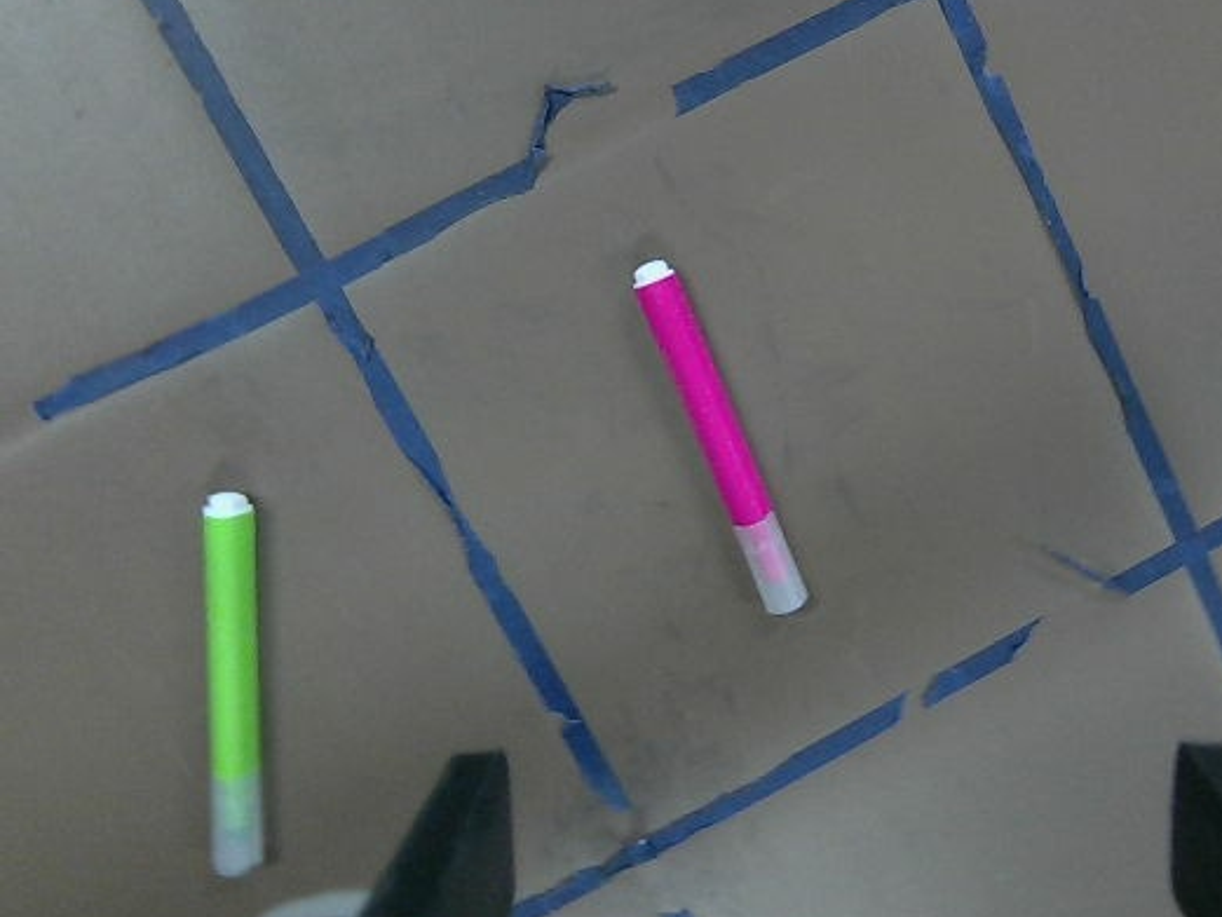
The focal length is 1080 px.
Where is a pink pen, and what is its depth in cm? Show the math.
Position in the image: (664, 301)
Opposite edges: (649, 264), (792, 611)
Size in pixels = √((792 - 649)² + (611 - 264)²) = 375 px
True size ≈ 13.4 cm
Distance = focal length · true size / size in pixels = 1080 · 13.4 / 375 = 38.6 cm
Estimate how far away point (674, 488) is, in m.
0.392
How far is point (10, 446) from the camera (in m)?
0.359
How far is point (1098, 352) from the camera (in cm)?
40.8
